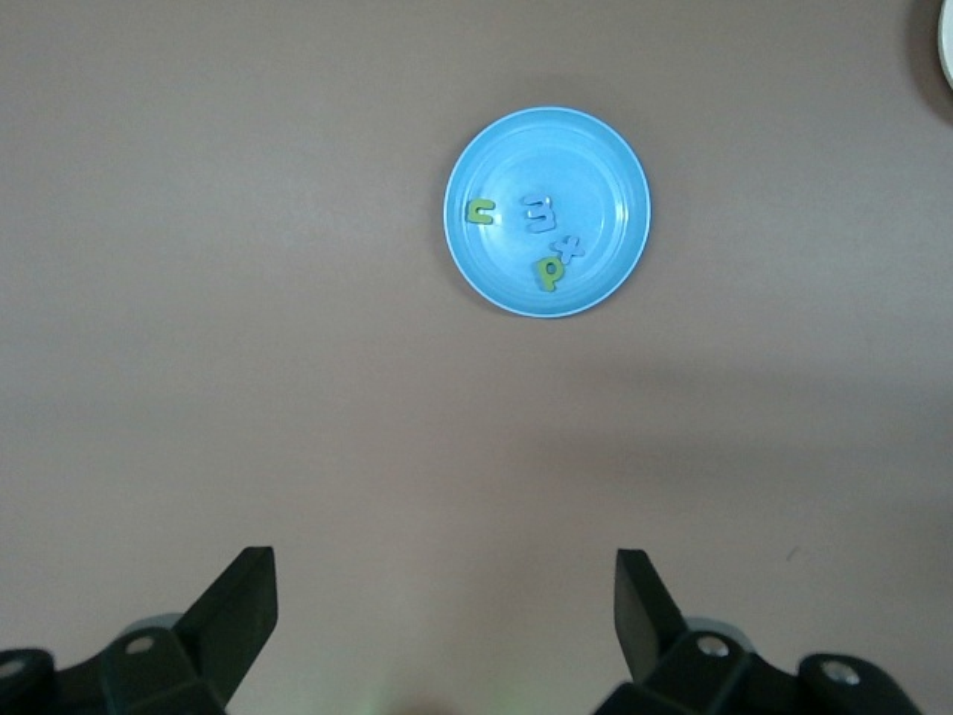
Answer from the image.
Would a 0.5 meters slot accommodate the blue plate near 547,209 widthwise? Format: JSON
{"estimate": true}
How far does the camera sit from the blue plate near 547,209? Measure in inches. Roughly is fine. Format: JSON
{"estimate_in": 23}
